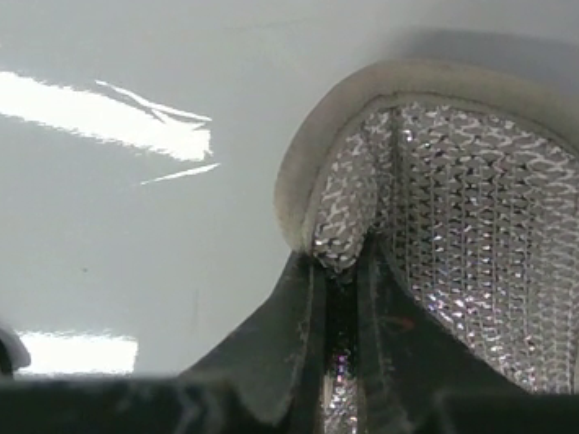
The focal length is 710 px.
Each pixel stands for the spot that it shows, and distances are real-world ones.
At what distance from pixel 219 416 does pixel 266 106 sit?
5.02 inches

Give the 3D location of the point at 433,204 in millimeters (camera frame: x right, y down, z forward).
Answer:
(29, -3, 142)

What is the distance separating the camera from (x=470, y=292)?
14.9cm

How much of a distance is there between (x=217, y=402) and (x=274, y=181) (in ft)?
0.381

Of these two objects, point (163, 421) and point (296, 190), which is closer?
point (163, 421)

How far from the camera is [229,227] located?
17.2cm

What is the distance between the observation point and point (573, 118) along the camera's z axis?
0.434 feet

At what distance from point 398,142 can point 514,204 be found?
0.027 m

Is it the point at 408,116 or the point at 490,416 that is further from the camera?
the point at 408,116

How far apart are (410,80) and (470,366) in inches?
2.73

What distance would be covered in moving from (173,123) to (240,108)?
0.016 meters

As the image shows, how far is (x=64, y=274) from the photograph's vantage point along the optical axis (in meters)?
0.185

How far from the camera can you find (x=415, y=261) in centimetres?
14.7

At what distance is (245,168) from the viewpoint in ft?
0.540

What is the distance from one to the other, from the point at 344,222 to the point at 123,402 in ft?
0.337

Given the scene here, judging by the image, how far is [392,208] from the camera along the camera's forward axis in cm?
14.2

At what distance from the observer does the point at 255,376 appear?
0.269 feet

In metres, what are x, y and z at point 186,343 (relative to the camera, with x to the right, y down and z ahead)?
(-0.026, 0.032, 0.188)

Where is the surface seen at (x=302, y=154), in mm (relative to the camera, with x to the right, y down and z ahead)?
(3, -13, 144)

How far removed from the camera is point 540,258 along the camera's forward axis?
0.145 metres
